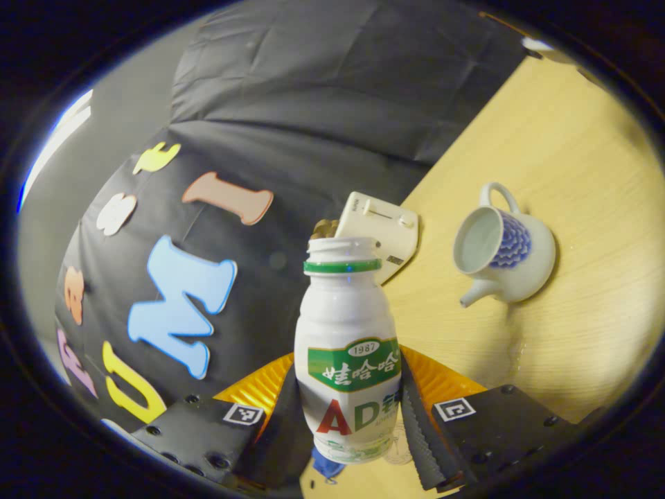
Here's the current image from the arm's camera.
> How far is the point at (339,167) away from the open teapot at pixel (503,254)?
67.9 cm
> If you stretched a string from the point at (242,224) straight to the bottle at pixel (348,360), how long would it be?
59.3 cm
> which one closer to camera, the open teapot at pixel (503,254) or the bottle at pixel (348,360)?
The bottle
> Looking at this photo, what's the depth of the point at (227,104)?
67.3 cm
